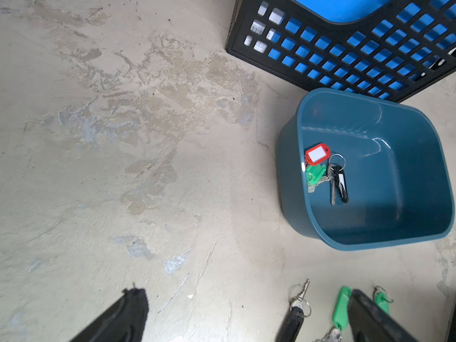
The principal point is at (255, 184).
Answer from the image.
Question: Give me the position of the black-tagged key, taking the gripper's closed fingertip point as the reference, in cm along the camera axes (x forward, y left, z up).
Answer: (13.5, -4.8, -10.2)

